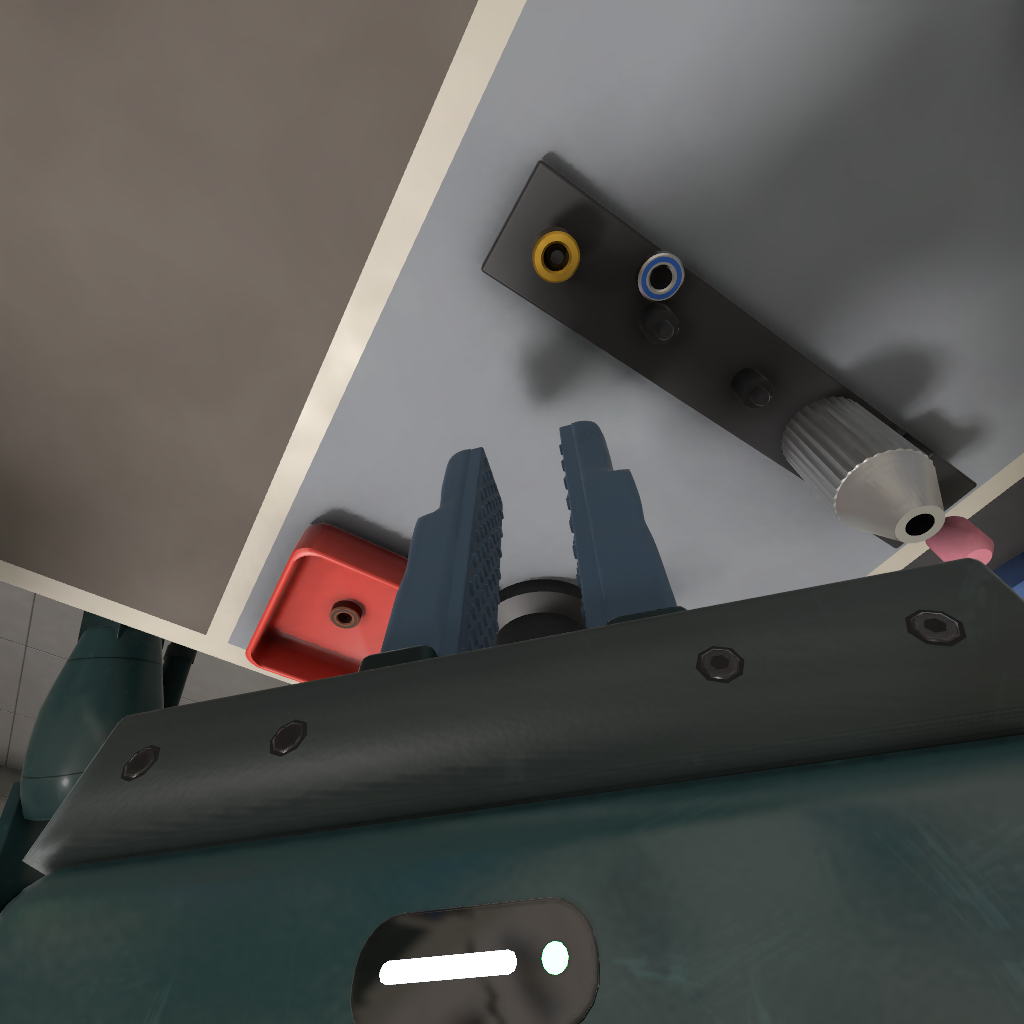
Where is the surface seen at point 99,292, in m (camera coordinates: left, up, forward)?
(0.128, 0.068, 0.169)

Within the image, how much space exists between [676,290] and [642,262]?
1.3cm

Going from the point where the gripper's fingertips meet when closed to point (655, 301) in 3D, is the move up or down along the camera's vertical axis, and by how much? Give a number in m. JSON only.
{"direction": "up", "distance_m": 0.048}

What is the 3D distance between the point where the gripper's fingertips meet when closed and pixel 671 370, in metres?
0.061

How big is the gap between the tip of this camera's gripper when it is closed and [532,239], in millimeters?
64

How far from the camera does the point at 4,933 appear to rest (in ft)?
0.177

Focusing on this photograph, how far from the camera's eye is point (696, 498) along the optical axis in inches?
8.29

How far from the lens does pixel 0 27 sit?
0.441 ft

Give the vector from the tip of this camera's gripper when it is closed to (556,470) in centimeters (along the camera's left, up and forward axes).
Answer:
(-1.2, 0.3, 5.2)

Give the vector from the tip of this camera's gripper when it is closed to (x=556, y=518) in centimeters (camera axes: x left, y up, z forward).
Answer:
(-1.3, -1.5, 6.4)

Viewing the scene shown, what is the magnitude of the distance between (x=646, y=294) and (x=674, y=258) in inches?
0.45

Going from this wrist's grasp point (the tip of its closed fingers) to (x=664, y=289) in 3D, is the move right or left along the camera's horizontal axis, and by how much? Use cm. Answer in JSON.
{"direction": "right", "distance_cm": 3.9}

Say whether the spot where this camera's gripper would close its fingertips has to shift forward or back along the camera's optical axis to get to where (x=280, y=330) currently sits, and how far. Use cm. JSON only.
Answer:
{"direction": "forward", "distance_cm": 2.3}

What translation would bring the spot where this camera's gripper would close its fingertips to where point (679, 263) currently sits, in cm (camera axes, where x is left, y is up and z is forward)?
(-4.2, 5.7, 0.0)

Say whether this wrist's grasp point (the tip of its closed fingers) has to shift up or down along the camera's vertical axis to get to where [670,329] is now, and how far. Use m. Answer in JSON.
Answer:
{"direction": "up", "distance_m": 0.039}

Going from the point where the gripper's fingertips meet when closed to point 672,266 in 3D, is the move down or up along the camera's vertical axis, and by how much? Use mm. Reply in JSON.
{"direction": "up", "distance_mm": 56}

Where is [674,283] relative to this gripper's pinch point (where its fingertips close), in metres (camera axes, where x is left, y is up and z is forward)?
(-0.041, 0.052, 0.003)

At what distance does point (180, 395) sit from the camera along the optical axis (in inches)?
7.39

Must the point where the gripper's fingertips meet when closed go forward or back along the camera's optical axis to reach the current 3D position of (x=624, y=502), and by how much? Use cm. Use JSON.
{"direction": "back", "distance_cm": 4.5}

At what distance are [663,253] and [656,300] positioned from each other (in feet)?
0.041
